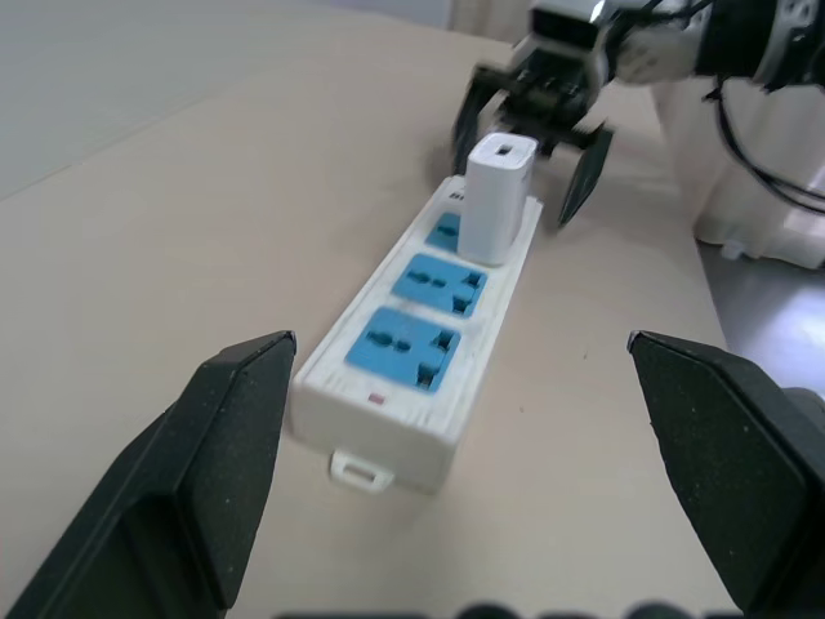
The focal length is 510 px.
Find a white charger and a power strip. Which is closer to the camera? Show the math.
White charger: at (499, 164), depth ≈ 19.6 cm
Power strip: at (382, 396), depth ≈ 16.5 cm
Comparison: 16.5 < 19.6
Closer to the camera: power strip
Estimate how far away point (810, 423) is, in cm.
6.4
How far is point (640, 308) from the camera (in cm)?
25.5
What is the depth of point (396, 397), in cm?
16.6
